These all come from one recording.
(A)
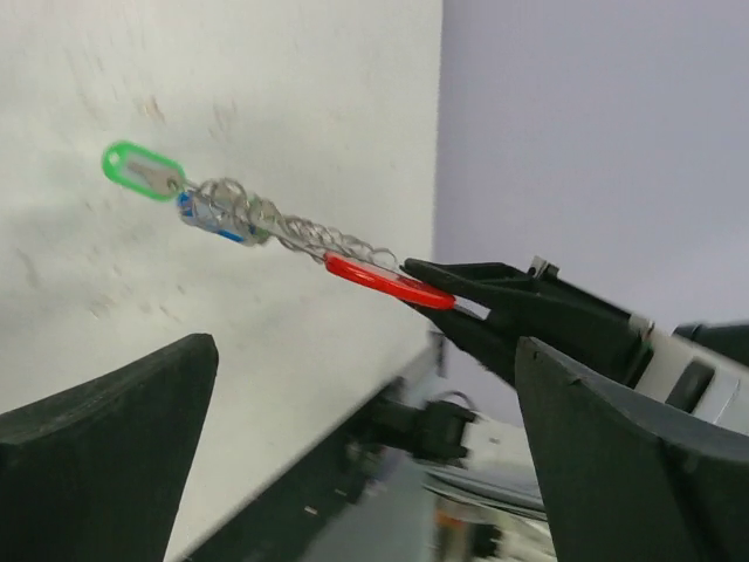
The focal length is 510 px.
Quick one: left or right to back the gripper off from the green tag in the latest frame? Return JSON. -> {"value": "right"}
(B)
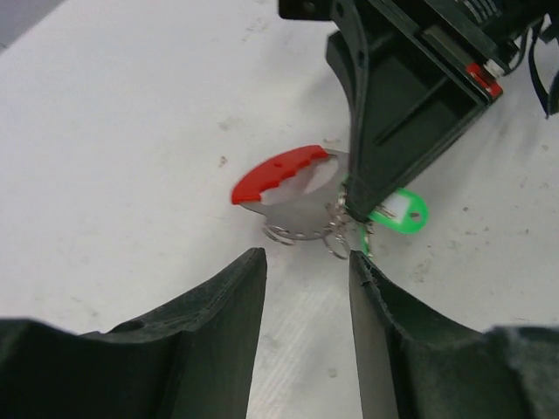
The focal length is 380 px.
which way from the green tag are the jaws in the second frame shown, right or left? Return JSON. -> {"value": "left"}
